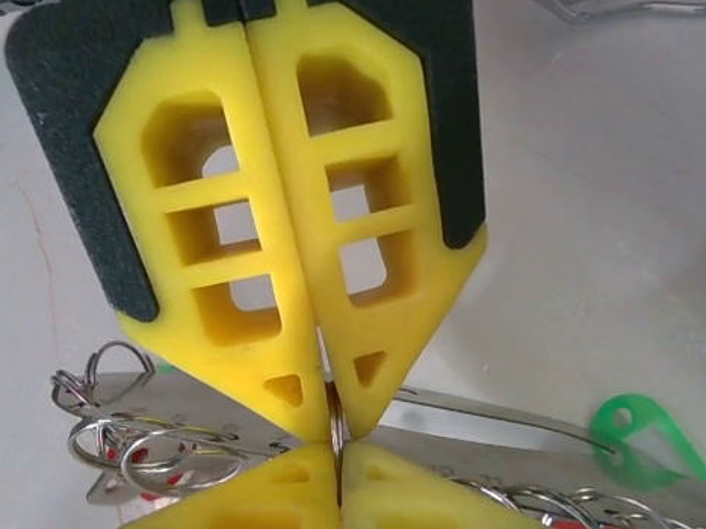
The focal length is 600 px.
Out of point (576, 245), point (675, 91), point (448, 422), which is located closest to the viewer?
point (448, 422)

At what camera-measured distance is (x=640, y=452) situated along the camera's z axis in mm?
167

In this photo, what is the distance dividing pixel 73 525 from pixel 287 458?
0.142 metres

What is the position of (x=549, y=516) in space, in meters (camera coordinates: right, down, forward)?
(0.044, 0.057, 0.135)

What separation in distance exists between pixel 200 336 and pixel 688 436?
0.150 meters

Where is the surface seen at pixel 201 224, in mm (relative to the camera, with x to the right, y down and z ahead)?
(-21, -6, 81)

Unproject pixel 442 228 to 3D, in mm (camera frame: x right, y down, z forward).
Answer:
(12, -5, 80)

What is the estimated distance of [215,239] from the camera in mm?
84

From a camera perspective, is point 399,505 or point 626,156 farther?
point 626,156

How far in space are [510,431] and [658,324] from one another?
5.7 cm

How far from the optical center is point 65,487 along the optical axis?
7.59 inches

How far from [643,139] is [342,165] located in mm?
182

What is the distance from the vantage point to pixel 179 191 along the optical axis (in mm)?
71

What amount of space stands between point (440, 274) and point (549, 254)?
132mm

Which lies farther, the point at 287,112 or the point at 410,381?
the point at 410,381

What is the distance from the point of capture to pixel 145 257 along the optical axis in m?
0.074

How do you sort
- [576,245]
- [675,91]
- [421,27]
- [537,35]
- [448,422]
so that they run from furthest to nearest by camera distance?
[537,35] > [675,91] > [576,245] > [448,422] > [421,27]

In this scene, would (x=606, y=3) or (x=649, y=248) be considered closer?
(x=649, y=248)

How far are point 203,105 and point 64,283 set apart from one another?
0.194 meters

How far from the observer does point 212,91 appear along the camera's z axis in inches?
2.64

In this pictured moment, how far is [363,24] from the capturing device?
0.068 m

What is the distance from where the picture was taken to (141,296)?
7.5cm

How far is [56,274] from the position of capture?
9.40 inches
